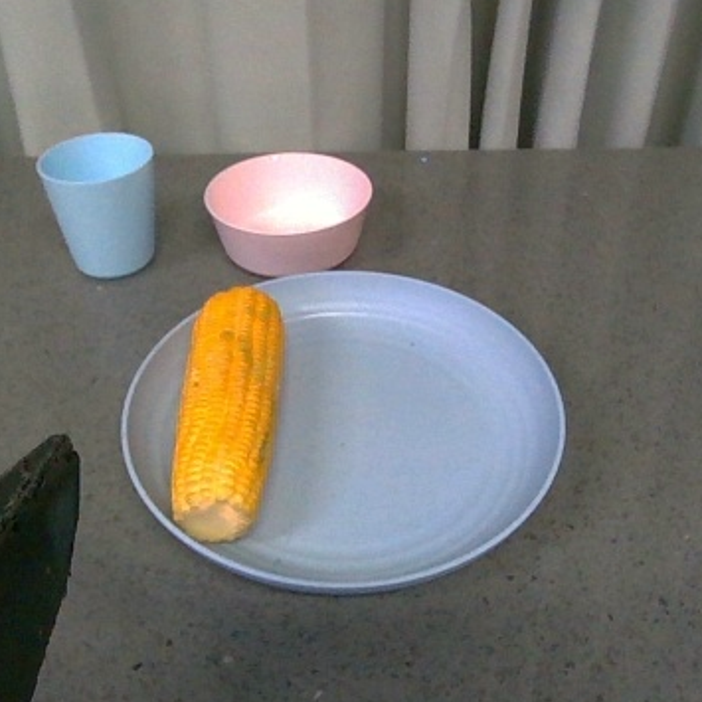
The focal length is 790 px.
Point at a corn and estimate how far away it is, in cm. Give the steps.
Position in the image: (224, 445)
Opposite edges: (181, 408), (273, 420)
Apparent size = √((273 - 181)² + (420 - 408)²) = 93 px
Real size ≈ 4.5 cm
Depth = focal length · real size / apparent size = 790 · 4.5 / 93 = 38.2 cm
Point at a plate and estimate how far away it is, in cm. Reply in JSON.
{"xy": [422, 414], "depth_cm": 42.8}
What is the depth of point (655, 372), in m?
0.463
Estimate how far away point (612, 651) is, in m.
0.319
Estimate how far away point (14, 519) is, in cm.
8.1
